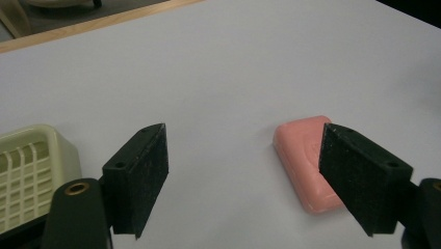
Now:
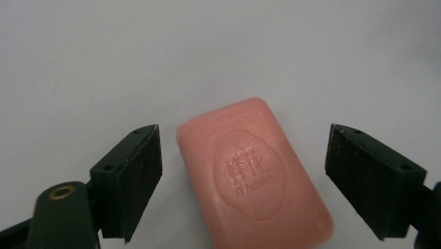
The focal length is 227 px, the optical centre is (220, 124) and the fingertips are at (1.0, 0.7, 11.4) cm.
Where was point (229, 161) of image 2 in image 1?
[313, 145]
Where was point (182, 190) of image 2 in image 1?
[273, 164]
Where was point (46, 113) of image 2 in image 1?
[180, 113]
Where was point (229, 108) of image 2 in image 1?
[308, 119]
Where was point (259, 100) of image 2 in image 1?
[325, 116]
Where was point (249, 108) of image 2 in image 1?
[320, 120]
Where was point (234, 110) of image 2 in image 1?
[312, 120]
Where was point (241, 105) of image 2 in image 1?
[315, 118]
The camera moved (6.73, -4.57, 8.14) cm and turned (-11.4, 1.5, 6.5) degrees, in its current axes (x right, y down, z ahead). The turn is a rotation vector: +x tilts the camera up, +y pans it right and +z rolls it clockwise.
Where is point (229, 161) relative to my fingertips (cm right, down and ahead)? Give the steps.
Same point in image 1: (313, 145)
Lens distortion: small
Corrected for the turn = (313, 145) rotated by (11.4, -1.5, -6.5) degrees = (306, 89)
Parallax in x = 306 - 229 = 77 px
Pixels from centre = 306 - 220 = 86 px
Depth = (focal length · move right - pixels from centre · move ahead) / parallax = (227 · 6.73 - 86 · 8.14) / 77 = (1527.71 - 700.04) / 77 = 827.67 / 77 = 10.7 cm
Right of the camera = (x - centre x) · depth / focal length = (229 - 220) · 10.7 / 227 = 0.4 cm
Down from the camera = (y - centre y) · depth / focal length = (161 - 124) · 10.7 / 227 = 1.7 cm
From the fingertips = (right, down, depth) - fingertips = (0.4, 1.7, 10.7) - (1.0, 0.7, 11.4) = (-0.6, 1.0, -0.7) cm
Between the fingers? yes
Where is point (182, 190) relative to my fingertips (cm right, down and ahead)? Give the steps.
Same point in image 1: (273, 164)
Lens distortion: small
Corrected for the turn = (273, 164) rotated by (11.4, -1.5, -6.5) degrees = (268, 113)
Parallax in x = 268 - 182 = 86 px
Pixels from centre = 268 - 220 = 48 px
Depth = (focal length · move right - pixels from centre · move ahead) / parallax = (227 · 6.73 - 48 · 8.14) / 86 = (1527.71 - 390.72) / 86 = 1136.99 / 86 = 13.2 cm
Right of the camera = (x - centre x) · depth / focal length = (182 - 220) · 13.2 / 227 = -2.2 cm
Down from the camera = (y - centre y) · depth / focal length = (190 - 124) · 13.2 / 227 = 3.8 cm
From the fingertips = (right, down, depth) - fingertips = (-2.2, 3.8, 13.2) - (1.0, 0.7, 11.4) = (-3.2, 3.1, 1.8) cm
Between the fingers? no
